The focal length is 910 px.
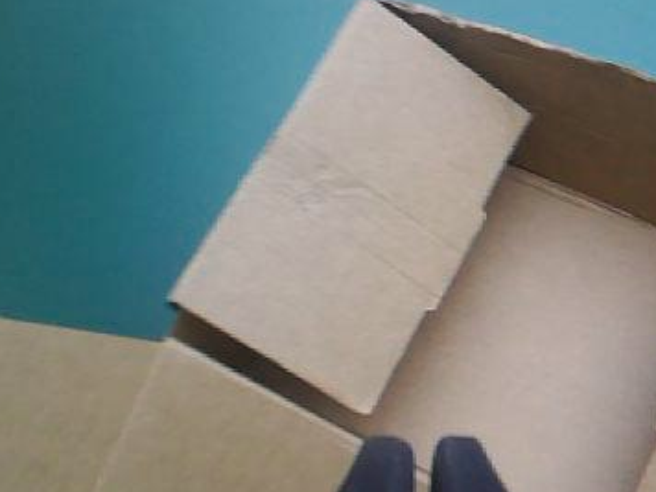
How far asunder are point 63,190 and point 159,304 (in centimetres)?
10.0

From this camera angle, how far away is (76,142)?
0.573m

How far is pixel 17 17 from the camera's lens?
62.2 cm

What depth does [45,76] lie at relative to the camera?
0.598m

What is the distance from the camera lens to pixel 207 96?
0.573 metres

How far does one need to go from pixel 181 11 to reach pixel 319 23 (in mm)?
92

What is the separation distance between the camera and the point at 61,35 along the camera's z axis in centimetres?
61.1

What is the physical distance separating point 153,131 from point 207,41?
0.071m

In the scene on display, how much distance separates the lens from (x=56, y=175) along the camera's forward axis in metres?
0.565

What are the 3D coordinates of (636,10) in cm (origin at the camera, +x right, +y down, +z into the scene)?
(18.9, -14.5, 54.9)

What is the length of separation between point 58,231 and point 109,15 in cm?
15.5

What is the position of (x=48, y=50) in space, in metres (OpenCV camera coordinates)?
(-0.177, -0.125, 0.607)

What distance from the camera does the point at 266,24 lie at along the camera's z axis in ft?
1.931

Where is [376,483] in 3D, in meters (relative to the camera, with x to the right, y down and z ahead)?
(0.005, 0.027, 0.102)

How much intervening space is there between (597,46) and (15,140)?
1.177 feet

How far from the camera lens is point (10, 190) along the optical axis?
0.565m

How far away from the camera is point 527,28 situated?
0.555m
